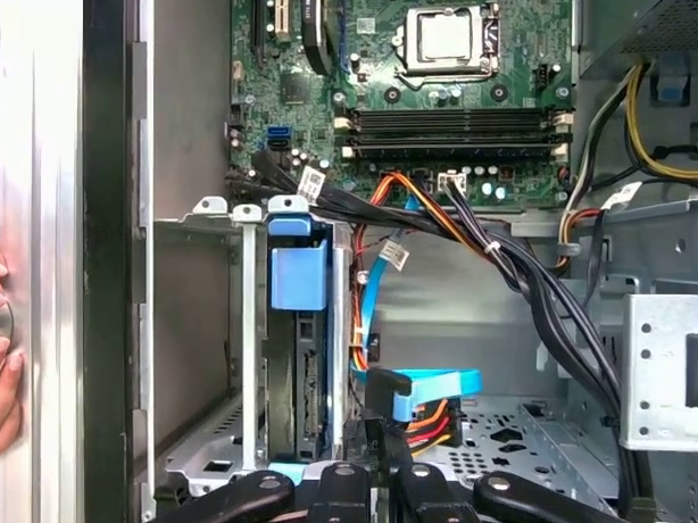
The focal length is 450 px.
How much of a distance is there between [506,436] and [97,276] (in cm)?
25.5

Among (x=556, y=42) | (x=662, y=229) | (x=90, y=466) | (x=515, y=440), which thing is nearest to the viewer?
(x=90, y=466)

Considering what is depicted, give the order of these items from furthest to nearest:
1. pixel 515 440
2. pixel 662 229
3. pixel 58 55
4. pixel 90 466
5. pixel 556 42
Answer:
pixel 58 55 > pixel 556 42 > pixel 515 440 > pixel 662 229 > pixel 90 466

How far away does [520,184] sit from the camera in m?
0.318

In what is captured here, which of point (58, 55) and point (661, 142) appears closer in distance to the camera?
point (661, 142)

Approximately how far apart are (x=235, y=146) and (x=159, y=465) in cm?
21.5

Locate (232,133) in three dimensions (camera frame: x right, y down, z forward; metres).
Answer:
(-0.085, -0.093, 0.326)

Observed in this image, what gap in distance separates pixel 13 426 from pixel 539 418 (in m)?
0.413

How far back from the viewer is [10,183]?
1.211ft

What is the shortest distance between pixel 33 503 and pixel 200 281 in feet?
0.858

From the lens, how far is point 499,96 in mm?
317

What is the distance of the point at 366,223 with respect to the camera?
0.270 metres

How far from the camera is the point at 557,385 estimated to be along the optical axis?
0.334m

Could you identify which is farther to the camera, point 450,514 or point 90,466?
point 90,466

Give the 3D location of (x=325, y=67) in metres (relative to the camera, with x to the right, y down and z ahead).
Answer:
(-0.015, -0.126, 0.291)

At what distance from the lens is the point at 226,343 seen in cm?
33.7

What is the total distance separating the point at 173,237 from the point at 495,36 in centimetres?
25.7

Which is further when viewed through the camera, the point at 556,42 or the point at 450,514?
the point at 556,42

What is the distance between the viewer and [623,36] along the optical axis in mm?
264

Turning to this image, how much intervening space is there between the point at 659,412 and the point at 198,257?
252 mm

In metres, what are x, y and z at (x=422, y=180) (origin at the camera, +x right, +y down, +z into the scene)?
(0.046, -0.051, 0.284)

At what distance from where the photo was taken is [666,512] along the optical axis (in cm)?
19.5

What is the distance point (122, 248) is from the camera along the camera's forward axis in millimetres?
178
